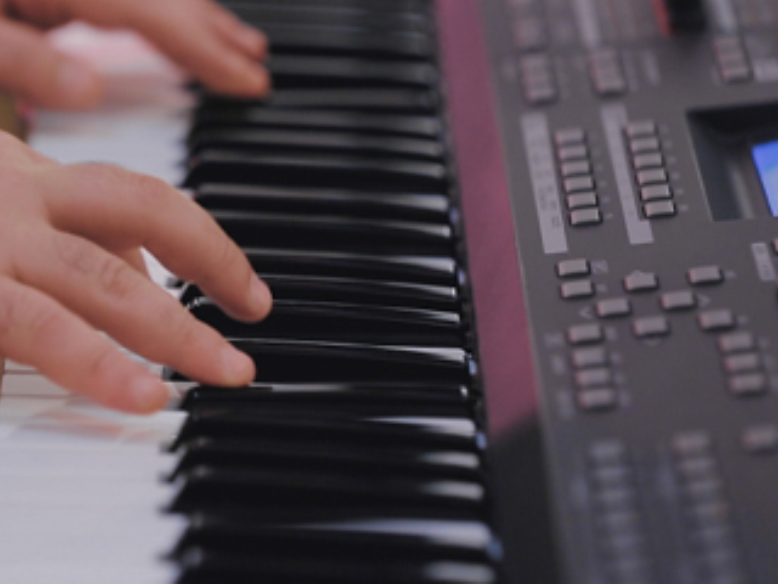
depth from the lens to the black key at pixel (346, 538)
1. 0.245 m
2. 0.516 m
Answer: 2
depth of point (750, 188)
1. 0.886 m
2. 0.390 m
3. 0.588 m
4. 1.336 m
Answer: 3
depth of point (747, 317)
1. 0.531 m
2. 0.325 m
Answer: 1
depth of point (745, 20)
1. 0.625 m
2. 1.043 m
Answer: 1
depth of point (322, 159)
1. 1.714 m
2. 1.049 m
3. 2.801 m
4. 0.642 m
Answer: 4
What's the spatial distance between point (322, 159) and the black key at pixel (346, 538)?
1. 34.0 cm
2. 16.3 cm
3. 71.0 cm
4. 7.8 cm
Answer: 2
